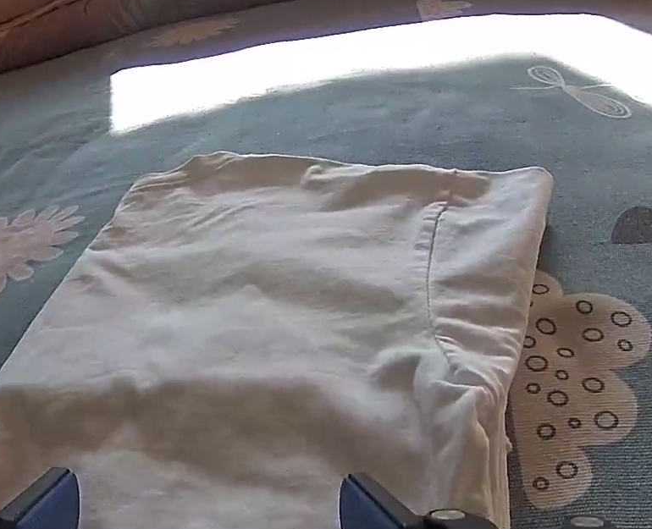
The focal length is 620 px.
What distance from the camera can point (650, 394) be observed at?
0.219m

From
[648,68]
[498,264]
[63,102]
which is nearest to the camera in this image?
[498,264]

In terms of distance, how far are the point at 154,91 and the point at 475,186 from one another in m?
0.485

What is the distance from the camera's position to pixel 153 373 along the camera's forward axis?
0.809 feet

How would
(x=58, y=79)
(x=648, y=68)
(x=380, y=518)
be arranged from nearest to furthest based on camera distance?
(x=380, y=518)
(x=648, y=68)
(x=58, y=79)

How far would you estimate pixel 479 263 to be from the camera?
0.274 meters

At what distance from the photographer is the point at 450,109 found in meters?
0.472

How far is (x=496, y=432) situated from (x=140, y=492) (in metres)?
0.123

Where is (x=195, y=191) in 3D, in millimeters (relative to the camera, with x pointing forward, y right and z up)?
(392, -81, 47)

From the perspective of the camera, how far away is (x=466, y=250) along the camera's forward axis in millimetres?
285

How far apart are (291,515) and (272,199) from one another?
0.700 feet

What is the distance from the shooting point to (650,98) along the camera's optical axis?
435mm

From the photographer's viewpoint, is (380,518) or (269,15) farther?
(269,15)

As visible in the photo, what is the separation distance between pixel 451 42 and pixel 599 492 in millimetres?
524

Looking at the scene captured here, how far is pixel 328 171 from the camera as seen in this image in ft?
1.247

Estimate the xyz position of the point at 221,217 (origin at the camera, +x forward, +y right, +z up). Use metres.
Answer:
(0.356, -0.059, 0.027)

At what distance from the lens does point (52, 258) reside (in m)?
0.406

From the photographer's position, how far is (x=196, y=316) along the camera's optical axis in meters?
0.279

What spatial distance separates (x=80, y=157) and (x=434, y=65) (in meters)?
0.348

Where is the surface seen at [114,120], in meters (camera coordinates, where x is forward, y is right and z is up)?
(0.643, -0.222, 0.159)

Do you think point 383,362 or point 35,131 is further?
point 35,131

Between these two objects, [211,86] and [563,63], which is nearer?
[563,63]

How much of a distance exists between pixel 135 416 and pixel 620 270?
0.754 feet
